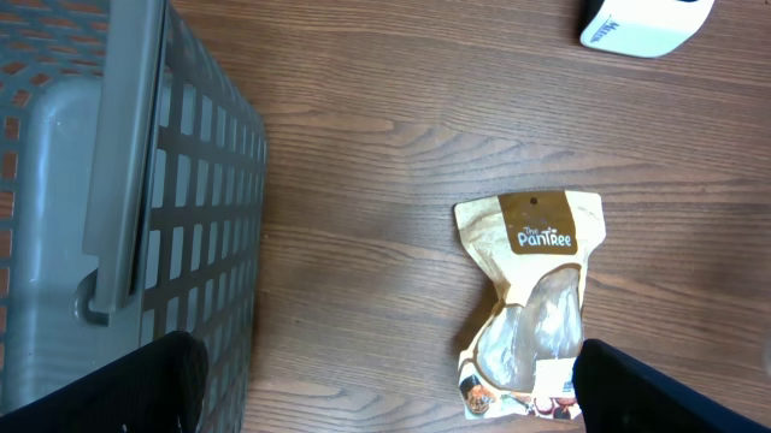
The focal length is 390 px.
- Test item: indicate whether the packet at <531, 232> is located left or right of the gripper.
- Right.
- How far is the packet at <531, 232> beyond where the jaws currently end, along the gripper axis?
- 0.260 m.
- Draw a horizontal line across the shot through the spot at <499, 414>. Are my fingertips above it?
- Yes.
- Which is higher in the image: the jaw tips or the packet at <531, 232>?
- The packet at <531, 232>.
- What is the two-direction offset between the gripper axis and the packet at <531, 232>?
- 0.138 m to the right, 0.105 m down.
